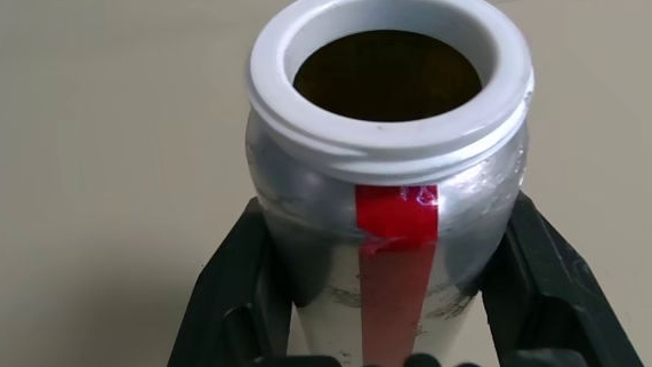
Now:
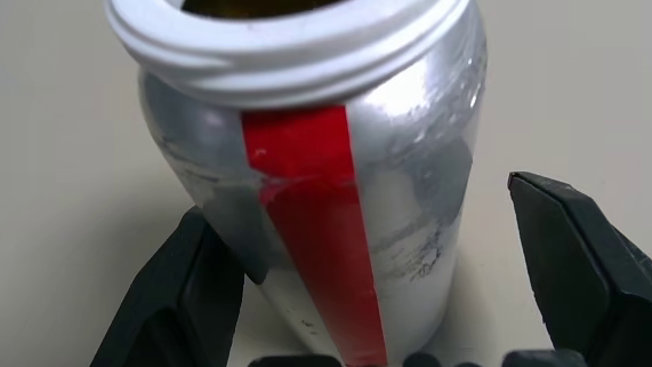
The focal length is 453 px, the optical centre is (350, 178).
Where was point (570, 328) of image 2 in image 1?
on the gripper
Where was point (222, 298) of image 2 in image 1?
on the gripper
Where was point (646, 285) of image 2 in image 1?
on the gripper
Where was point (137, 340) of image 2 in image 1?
on the gripper
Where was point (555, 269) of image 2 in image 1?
on the gripper
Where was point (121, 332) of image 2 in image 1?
on the gripper
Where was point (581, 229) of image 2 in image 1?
on the gripper
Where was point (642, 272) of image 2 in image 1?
on the gripper
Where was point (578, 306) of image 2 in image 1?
on the gripper
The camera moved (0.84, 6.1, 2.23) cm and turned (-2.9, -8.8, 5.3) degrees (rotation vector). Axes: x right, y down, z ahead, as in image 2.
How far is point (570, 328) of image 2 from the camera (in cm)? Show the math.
Match in image 1: it moves with the camera, so can't triangulate
Depth by eye ~ 8.9 cm
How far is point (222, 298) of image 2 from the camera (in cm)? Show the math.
Match in image 1: it moves with the camera, so can't triangulate
Depth by eye ~ 9.6 cm
